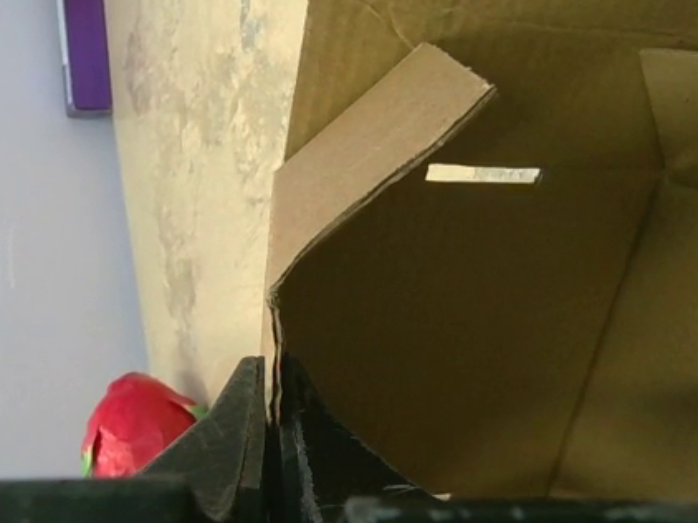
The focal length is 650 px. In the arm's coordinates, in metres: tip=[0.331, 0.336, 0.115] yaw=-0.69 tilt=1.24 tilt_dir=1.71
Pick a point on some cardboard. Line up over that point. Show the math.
Cardboard: pixel (574, 330)
Spot straight below the gripper: (524, 338)
Error right in the image ≈ 0.001 m
Error up in the image ≈ 0.001 m
Image right, in the arm's axes = (cos(yaw), sin(yaw)) = (cos(-0.69), sin(-0.69)) = (0.771, -0.637)
Image up, in the arm's axes = (-sin(yaw), cos(yaw)) = (0.637, 0.771)
Move = error right * image right + error up * image up = 0.001 * (0.771, -0.637) + 0.001 * (0.637, 0.771) = (0.001, 0.000) m
Target = tip + move = (0.331, 0.336) + (0.001, 0.000) = (0.332, 0.336) m
Distance to move = sqrt(0.001^2 + 0.000^2) = 0.001 m
Lined up before the move (within 0.02 m)? 0.001 < 0.02, so yes
